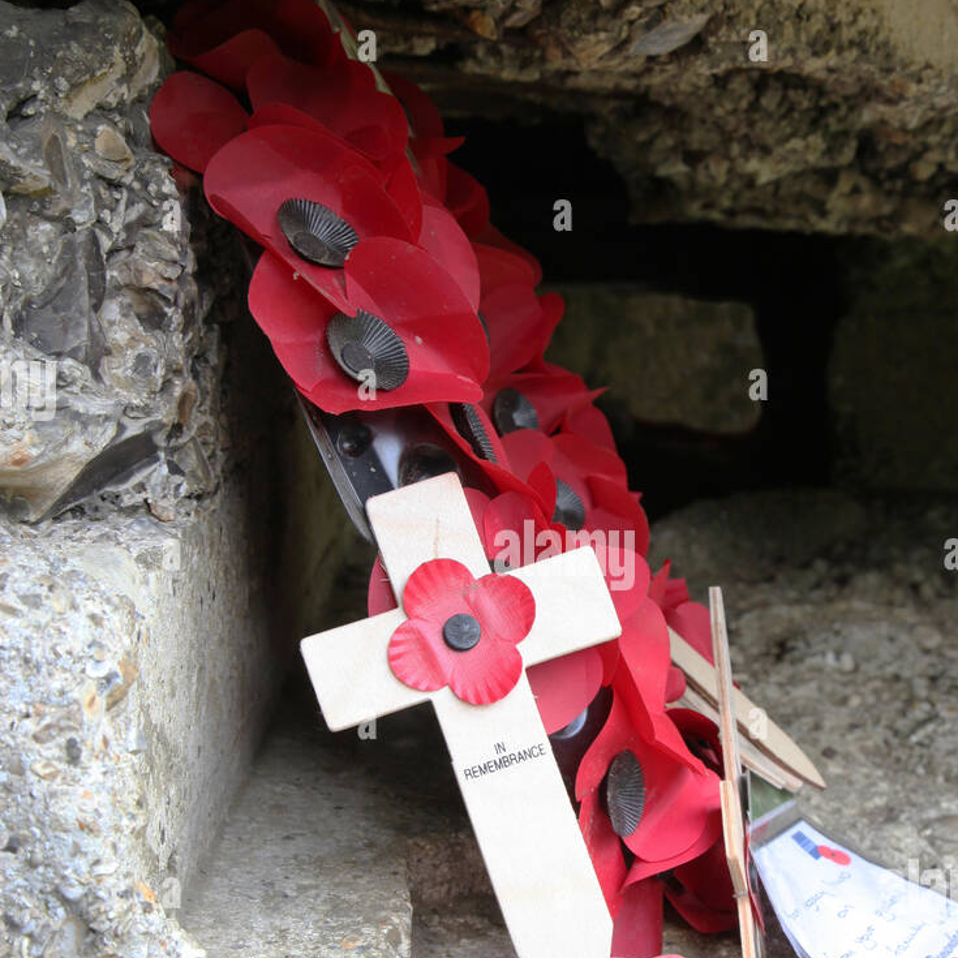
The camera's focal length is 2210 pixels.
Q1. How much more distant than the wooden remembrance stake near (492, 731) is the spot at (729, 43) in m?
A1. about 0.148 meters

Q2. distance camera the handwritten note
[m]
A2. about 0.682 meters

Q3. i need the depth for the red poppy near (394, 305)
[m]
A3. about 0.630 meters

Q4. the depth at the poppy wreath in m?
A4. about 0.665 meters

Q5. Distance from camera: which is greater, the spot at (810, 897) or the spot at (20, 273)?
A5. the spot at (810, 897)

Q6. how far between the red poppy near (394, 305) and the poppy wreath near (477, 403)
[m]
A6. about 0.048 meters

